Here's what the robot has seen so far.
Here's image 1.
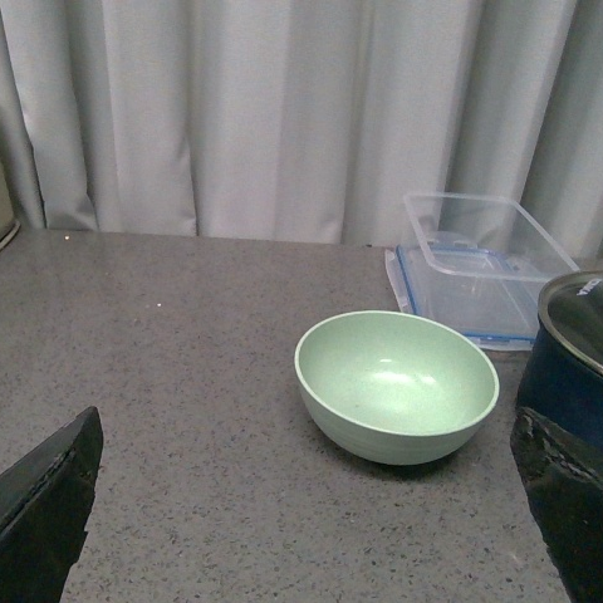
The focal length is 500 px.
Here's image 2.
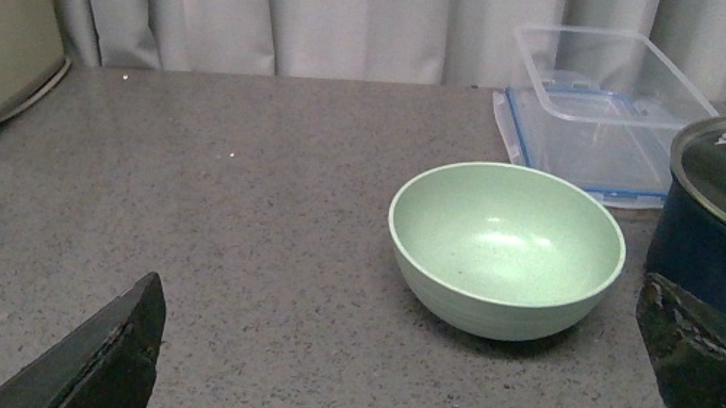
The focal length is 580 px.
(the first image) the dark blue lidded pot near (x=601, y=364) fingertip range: 11 in
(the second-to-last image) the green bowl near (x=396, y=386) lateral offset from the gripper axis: right 4 in
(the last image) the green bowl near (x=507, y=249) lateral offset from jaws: right 4 in
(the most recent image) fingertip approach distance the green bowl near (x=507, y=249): 9 in
